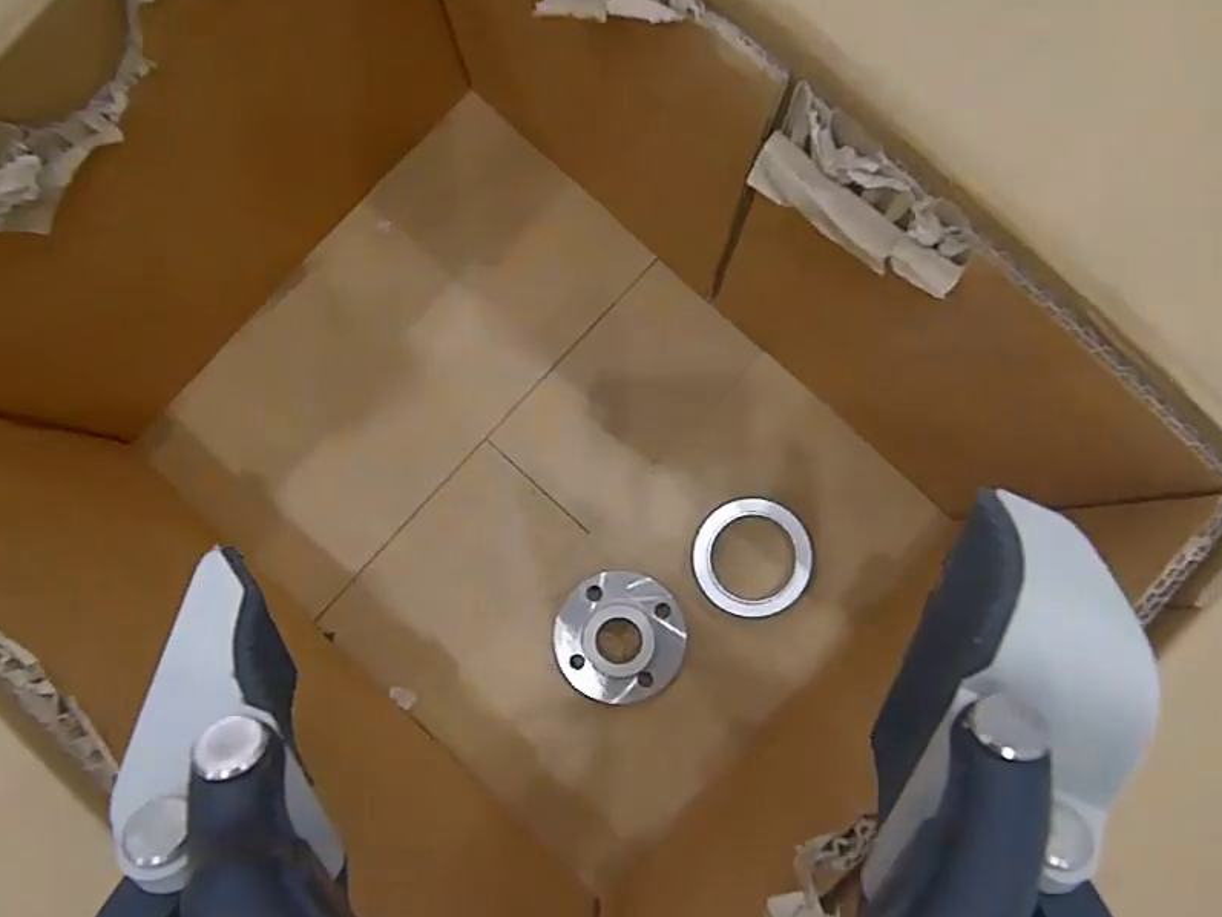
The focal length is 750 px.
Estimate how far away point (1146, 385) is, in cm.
16.3
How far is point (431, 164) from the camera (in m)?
0.334
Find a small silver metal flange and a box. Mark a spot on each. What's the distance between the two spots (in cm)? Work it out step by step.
Small silver metal flange: at (620, 626), depth ≈ 32.3 cm
Box: at (388, 272), depth ≈ 33.2 cm
Gap across the image ≈ 18.9 cm
Depth gap = 33.2 − 32.3 = 0.9 cm
Total distance = √(gap across the image² + depth gap²) = √(18.9² + 0.9²) = 18.9 cm
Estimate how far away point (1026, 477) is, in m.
0.236
